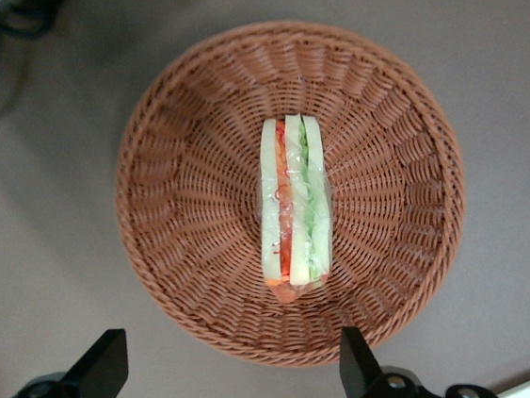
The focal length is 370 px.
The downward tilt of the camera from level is 77 degrees.
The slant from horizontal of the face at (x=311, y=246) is 48 degrees.
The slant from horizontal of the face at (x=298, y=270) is 31 degrees.
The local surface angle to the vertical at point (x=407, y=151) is 27 degrees.
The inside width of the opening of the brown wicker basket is 27.3 centimeters.
